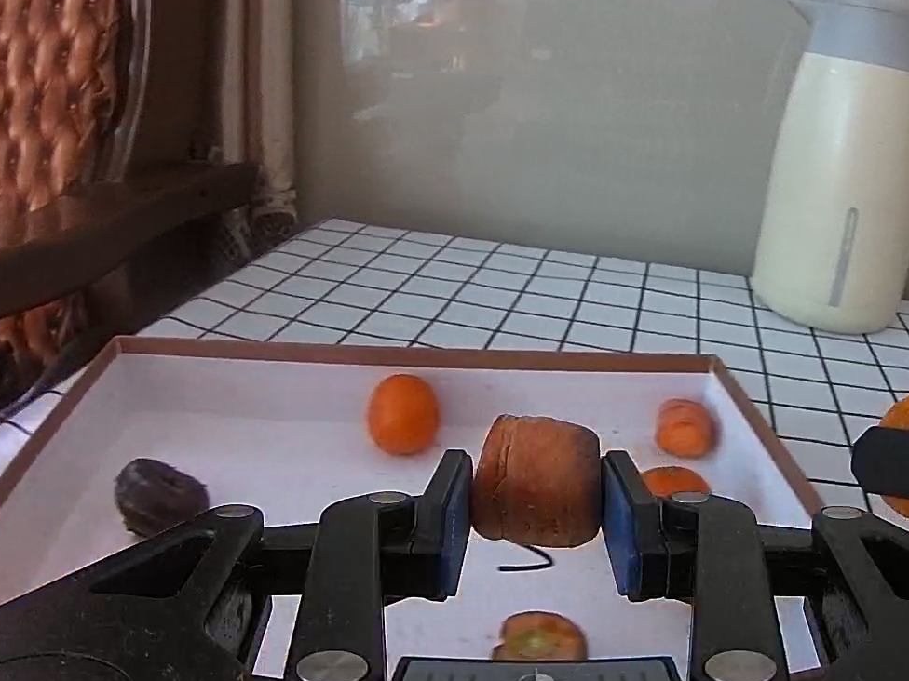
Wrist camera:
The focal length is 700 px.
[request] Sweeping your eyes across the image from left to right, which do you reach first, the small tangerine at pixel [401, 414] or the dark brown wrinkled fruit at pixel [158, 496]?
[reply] The dark brown wrinkled fruit.
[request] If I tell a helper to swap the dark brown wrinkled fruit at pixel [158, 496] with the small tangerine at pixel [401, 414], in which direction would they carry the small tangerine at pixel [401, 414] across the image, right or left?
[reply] Left.
